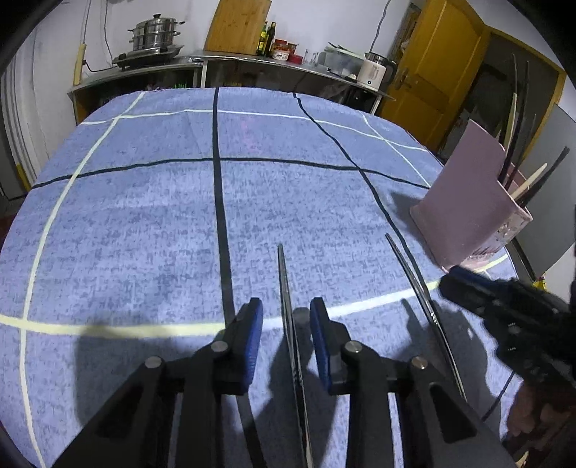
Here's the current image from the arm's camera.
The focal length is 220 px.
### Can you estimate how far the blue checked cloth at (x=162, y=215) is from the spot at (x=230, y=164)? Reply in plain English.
distance from the spot at (x=230, y=164) to the blue checked cloth at (x=162, y=215) is roughly 87 mm

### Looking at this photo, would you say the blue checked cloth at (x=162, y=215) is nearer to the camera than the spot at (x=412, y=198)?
yes

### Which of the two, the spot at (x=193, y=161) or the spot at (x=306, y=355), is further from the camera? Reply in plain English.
Ranking the spot at (x=193, y=161) and the spot at (x=306, y=355) by depth, the farther comes out as the spot at (x=193, y=161).

